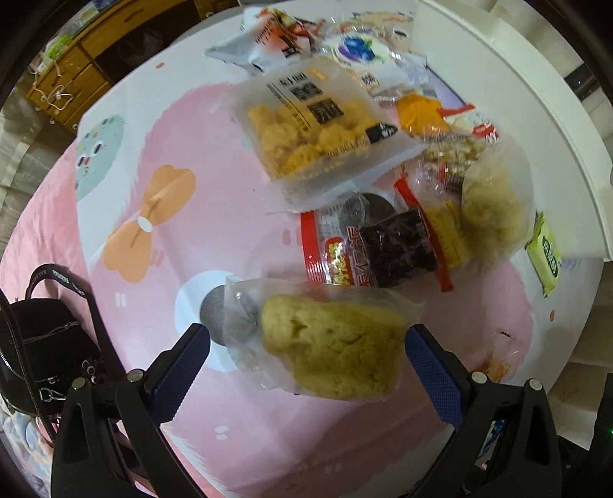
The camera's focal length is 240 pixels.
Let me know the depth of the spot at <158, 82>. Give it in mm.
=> 177 millimeters
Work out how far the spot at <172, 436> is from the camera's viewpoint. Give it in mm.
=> 135 millimeters
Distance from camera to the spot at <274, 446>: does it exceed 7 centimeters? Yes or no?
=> yes
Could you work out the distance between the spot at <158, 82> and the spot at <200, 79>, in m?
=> 0.067 meters
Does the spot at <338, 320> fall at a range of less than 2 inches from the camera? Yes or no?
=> no
